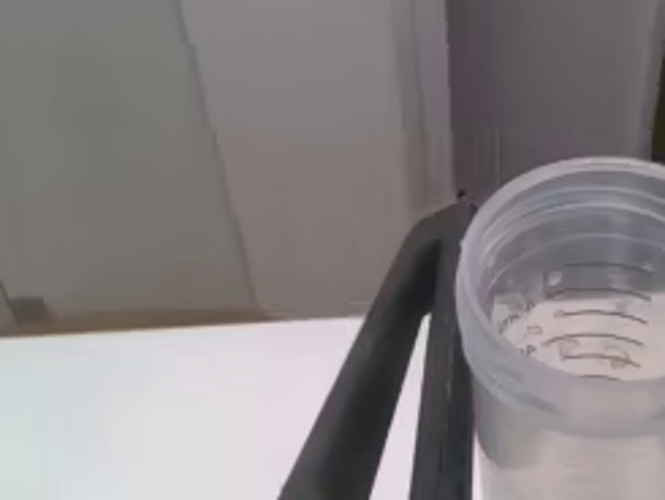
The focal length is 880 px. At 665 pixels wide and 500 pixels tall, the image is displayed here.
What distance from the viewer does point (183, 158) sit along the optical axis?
1297 millimetres

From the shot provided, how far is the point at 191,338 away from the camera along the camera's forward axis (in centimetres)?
47.7

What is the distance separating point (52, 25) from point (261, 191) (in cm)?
32.5

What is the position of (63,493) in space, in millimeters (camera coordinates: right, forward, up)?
(-116, 418, -108)

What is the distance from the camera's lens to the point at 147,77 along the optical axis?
1.212 metres

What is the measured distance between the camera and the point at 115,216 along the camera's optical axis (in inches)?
55.13

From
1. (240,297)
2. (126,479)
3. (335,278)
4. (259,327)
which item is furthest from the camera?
(240,297)

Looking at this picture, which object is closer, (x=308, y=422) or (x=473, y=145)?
(x=308, y=422)

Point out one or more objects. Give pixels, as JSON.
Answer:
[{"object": "clear tube", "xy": [601, 436]}]

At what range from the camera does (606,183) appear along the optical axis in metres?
0.112

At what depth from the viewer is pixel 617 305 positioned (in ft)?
0.401

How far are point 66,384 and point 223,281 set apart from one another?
3.265 feet

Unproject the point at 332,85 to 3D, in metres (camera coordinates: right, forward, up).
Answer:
(0.005, 1.002, 0.181)

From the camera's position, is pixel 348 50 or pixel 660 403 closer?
pixel 660 403

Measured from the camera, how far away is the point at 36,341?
48.6 cm

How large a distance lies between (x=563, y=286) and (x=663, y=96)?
1.857 meters

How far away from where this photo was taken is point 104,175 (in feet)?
4.416

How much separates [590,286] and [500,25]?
98.8cm
